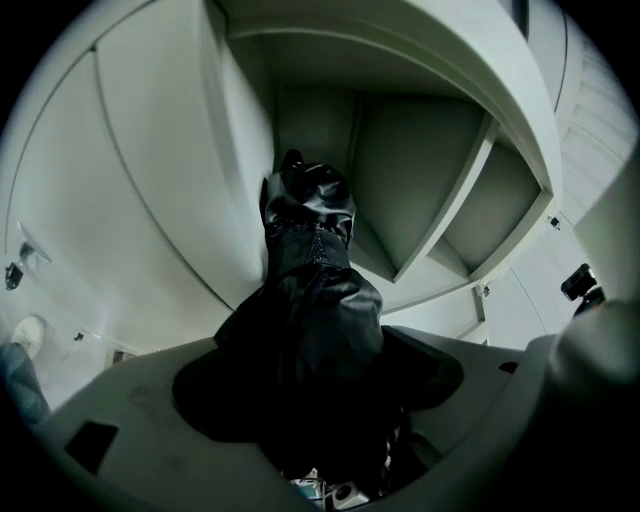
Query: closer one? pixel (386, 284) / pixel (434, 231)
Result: Pixel (434, 231).
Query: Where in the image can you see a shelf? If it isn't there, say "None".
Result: (439, 224)
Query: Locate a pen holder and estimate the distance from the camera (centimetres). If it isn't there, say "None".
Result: None
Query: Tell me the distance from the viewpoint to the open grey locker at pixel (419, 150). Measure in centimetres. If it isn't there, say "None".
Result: About 15.8 centimeters.
